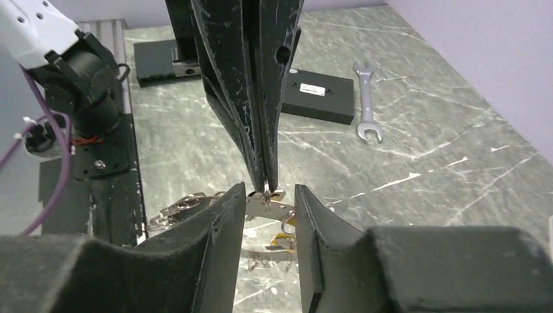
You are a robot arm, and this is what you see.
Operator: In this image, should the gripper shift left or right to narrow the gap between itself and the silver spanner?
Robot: Right.
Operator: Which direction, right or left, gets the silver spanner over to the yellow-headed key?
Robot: Left.
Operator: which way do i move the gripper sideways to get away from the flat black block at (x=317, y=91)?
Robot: Left.
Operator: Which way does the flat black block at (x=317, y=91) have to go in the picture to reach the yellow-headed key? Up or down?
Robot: Down.
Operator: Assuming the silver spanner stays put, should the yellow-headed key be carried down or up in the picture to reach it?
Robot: Up.
